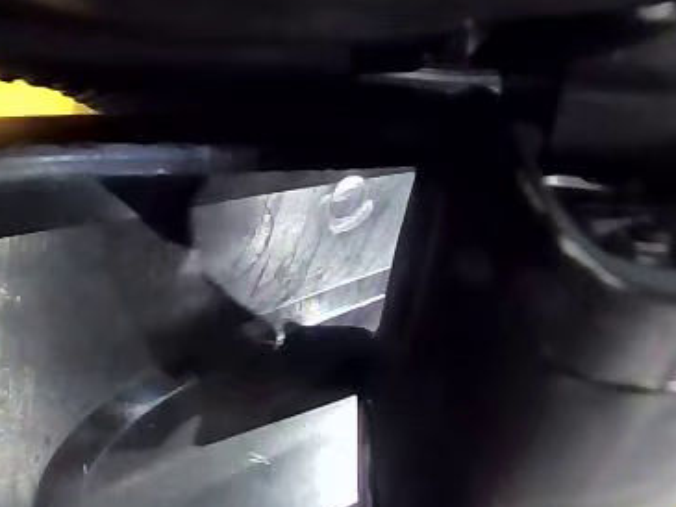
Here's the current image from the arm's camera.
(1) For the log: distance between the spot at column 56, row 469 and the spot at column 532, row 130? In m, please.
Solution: 0.080
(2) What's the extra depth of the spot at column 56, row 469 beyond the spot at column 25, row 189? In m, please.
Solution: 0.020
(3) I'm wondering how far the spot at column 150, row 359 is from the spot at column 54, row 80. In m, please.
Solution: 0.043
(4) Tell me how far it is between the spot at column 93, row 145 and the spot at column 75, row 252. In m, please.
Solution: 0.016
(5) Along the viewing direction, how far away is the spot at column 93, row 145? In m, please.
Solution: 0.061
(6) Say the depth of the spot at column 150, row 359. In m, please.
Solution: 0.084
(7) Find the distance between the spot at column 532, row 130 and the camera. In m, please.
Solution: 0.056
